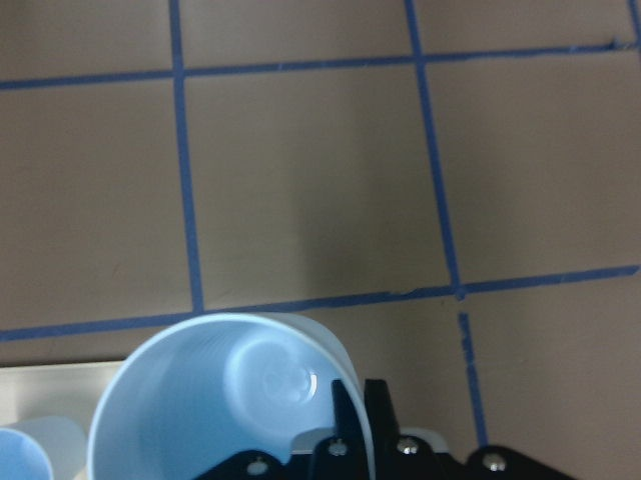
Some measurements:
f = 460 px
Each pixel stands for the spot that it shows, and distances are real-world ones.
Question: How far would I have to move to get from pixel x=466, y=395 to pixel x=329, y=326 in a straight line? No need to be exact.
Answer: 141 mm.

Question: how far between pixel x=101, y=384 and pixel x=132, y=182
No need to be exact.
Answer: 182 mm.

Question: Find the depth of pixel x=329, y=326. No need to be exact.
Answer: 425 mm.

Question: What's the as-the-crow-flies distance from pixel x=16, y=345 to pixel x=345, y=325? No need to be exact.
Answer: 290 mm.

